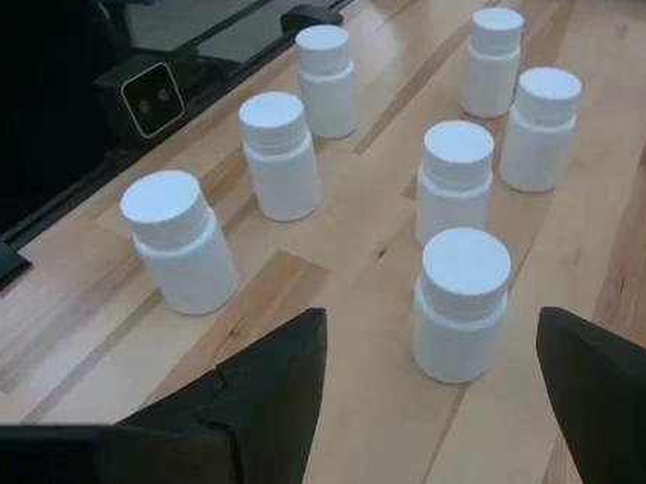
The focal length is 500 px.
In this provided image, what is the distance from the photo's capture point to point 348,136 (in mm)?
372

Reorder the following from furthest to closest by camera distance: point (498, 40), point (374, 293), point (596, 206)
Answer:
1. point (498, 40)
2. point (596, 206)
3. point (374, 293)

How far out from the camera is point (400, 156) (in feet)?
1.15

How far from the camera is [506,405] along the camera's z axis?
222 millimetres

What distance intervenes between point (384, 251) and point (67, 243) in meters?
0.19

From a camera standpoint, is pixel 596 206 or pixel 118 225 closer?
pixel 596 206

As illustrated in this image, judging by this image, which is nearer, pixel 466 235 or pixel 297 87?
pixel 466 235

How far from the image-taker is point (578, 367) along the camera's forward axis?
0.08m

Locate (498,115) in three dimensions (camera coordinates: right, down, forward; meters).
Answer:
(0.136, -0.098, 0.371)

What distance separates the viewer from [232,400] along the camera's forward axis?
66 millimetres

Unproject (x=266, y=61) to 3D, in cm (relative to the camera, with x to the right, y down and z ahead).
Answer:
(-4.9, -16.3, 45.8)

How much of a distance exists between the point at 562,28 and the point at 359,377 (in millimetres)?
415

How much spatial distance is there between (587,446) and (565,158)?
0.26 meters

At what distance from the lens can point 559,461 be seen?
7.96 inches

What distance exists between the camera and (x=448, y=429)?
0.717 ft

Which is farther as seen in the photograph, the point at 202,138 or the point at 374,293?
the point at 202,138

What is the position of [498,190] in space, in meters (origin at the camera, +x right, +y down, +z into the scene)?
(0.117, -0.034, 0.318)

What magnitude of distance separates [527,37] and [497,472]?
1.334ft

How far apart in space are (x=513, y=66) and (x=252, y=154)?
201mm

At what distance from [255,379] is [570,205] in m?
0.29

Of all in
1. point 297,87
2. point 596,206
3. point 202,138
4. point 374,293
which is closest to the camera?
point 374,293

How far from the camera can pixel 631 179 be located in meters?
0.31

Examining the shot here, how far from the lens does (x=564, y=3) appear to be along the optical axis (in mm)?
496
